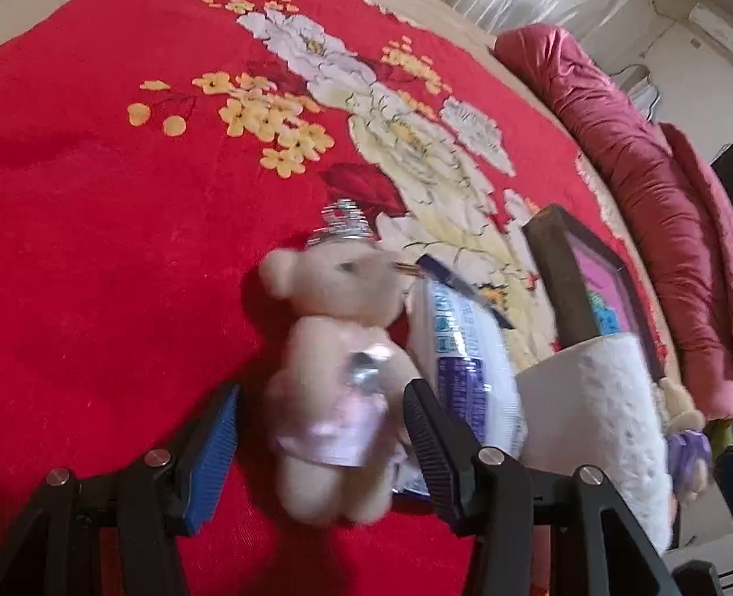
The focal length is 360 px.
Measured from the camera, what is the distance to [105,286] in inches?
3.92

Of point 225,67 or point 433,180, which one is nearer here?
point 225,67

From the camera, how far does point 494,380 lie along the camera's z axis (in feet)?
0.452

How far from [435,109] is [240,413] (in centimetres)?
35.2

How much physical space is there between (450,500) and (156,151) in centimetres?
17.3

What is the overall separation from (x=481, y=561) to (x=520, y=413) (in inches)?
4.04

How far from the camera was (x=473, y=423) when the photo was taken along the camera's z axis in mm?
126

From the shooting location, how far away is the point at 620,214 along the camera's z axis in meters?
0.772

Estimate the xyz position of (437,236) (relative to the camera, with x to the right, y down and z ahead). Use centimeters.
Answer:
(4.3, -3.7, 21.1)

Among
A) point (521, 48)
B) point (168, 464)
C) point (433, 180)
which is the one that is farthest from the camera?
point (521, 48)

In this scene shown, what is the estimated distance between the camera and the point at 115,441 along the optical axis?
0.271 ft

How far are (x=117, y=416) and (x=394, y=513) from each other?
108 millimetres

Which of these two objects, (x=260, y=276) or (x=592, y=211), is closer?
(x=260, y=276)

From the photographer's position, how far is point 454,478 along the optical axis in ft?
0.238

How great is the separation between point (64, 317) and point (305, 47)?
307 mm

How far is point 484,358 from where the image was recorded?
140 millimetres

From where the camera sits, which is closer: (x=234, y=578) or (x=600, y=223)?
(x=234, y=578)

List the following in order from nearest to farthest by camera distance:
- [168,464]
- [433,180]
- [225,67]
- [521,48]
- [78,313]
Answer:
[168,464]
[78,313]
[225,67]
[433,180]
[521,48]

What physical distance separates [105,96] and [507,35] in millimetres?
1211

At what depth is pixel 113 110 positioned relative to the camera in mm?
127

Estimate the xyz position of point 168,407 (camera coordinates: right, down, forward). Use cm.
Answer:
(-6.2, 3.5, 9.7)

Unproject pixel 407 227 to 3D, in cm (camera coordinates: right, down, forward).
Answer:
(2.4, -4.0, 20.0)

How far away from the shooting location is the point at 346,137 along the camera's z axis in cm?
21.5
